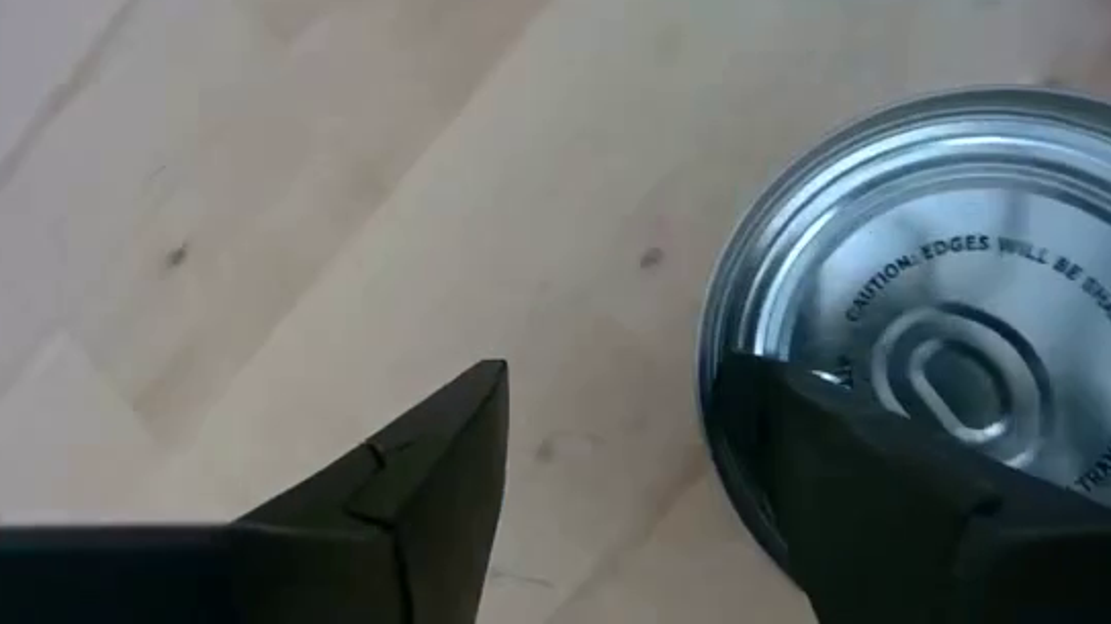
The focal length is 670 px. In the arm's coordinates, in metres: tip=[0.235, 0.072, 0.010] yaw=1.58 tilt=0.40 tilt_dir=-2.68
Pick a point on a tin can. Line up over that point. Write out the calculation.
Tin can: pixel (968, 359)
Spot straight below the gripper: (636, 359)
Error right in the picture ~ 0.057 m
Error up in the picture ~ 0.002 m
Picture right, in the arm's axes = (cos(yaw), sin(yaw)) = (cos(1.58), sin(1.58)) = (-0.009, 1.000)
Picture up, in the arm's axes = (-sin(yaw), cos(yaw)) = (-1.000, -0.009)
Move = error right * picture right + error up * picture up = 0.057 * (-0.009, 1.000) + 0.002 * (-1.000, -0.009) = (-0.003, 0.057) m
Target = tip + move = (0.235, 0.072) + (-0.003, 0.057) = (0.232, 0.129) m
Distance to move = sqrt((-0.003)**2 + 0.057**2) = 0.057 m
Lined up before the move (within 0.02 m)? 0.057 >= 0.02, so no
